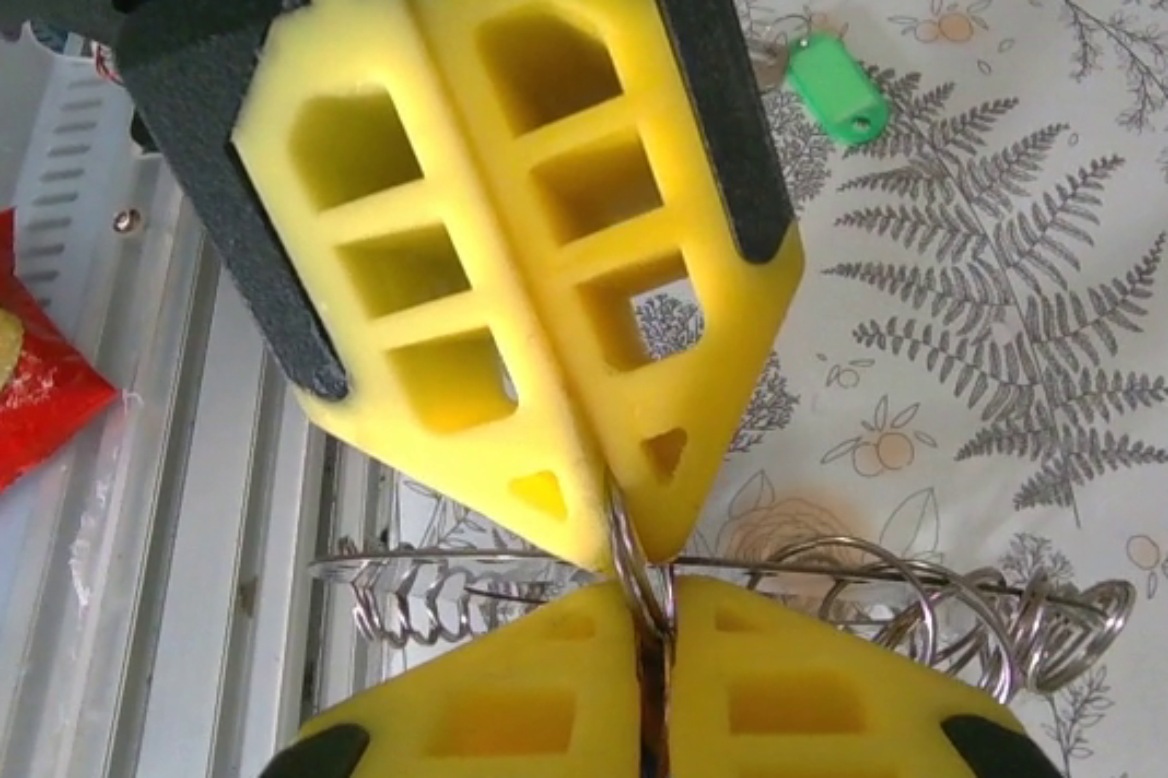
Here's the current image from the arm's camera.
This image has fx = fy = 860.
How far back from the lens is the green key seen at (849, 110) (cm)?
about 28cm
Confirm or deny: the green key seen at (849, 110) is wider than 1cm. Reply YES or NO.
YES
